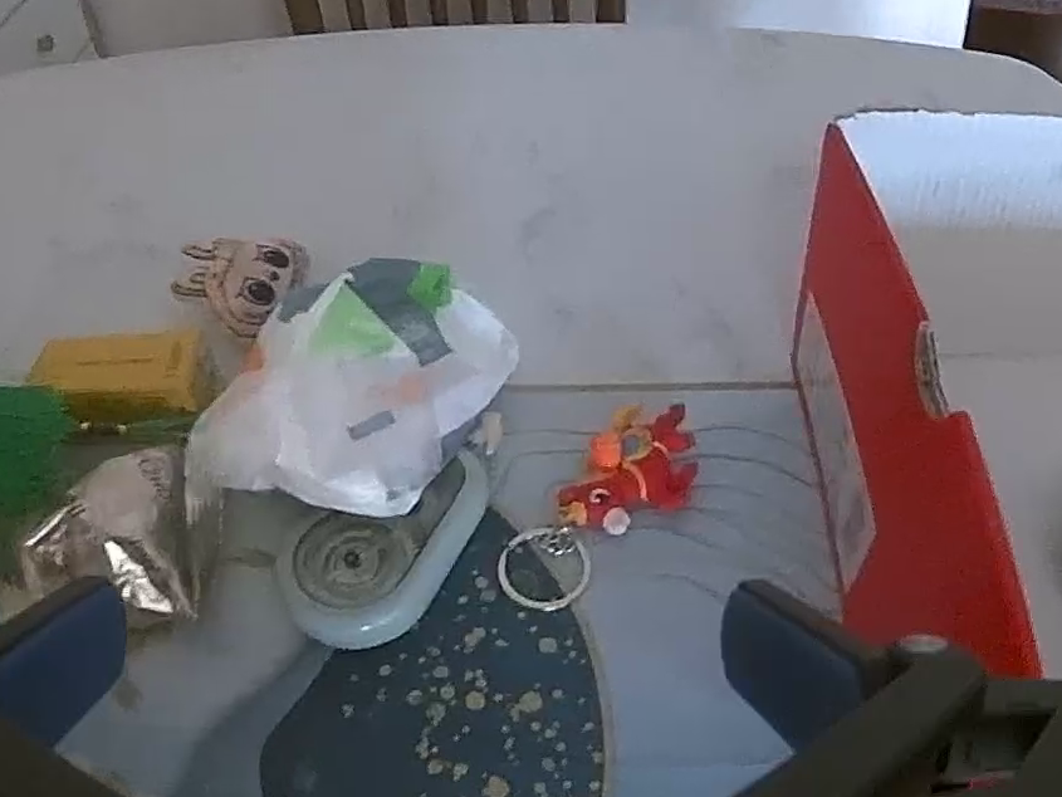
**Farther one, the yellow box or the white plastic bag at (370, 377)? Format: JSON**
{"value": "yellow box"}

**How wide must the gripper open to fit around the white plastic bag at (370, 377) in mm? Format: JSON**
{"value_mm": 69}

